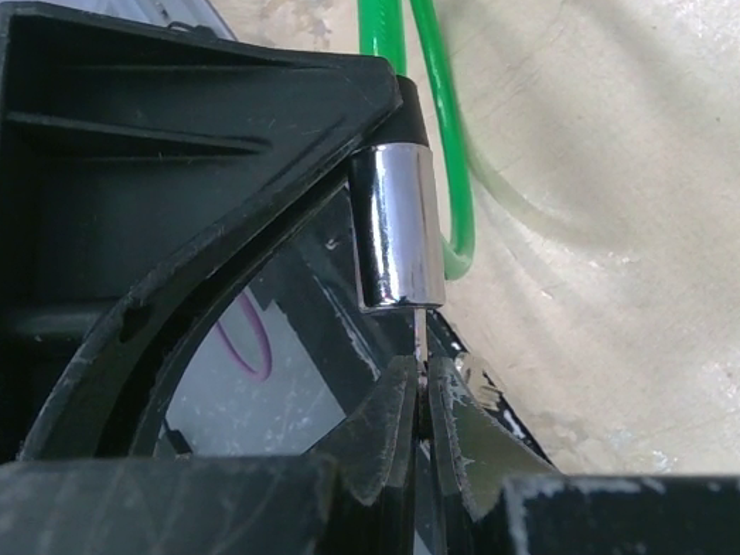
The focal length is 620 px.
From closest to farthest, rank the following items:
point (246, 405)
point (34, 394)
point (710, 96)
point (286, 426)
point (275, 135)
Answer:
point (34, 394)
point (275, 135)
point (710, 96)
point (286, 426)
point (246, 405)

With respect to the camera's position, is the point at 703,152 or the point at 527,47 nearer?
the point at 703,152

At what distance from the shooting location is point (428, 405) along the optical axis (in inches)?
4.35

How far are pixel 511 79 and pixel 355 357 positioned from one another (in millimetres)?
208

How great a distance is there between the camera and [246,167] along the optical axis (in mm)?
135

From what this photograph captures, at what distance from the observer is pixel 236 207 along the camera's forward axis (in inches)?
5.11

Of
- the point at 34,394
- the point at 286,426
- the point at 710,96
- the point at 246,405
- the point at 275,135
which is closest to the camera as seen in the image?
the point at 34,394

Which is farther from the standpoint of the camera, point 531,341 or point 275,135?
point 531,341

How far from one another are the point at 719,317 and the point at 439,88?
0.628 ft

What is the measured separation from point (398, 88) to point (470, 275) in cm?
22.7

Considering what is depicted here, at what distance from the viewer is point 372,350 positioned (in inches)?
16.34

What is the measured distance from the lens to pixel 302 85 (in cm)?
14.2

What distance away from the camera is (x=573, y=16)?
303mm

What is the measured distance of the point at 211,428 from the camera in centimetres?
55.9

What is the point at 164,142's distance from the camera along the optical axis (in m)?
0.129

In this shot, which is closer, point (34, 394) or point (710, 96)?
point (34, 394)

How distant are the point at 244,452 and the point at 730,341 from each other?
394 mm

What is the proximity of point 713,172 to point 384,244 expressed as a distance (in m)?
0.200

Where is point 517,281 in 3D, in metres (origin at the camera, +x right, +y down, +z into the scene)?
(0.083, 0.002, 0.341)

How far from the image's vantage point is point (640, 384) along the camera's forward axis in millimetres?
296

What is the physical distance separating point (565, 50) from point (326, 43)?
0.607 feet

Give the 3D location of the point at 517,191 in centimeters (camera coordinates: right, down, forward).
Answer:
(8.2, -4.8, 33.6)

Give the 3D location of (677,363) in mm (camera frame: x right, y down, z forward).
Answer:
(148, 41, 283)
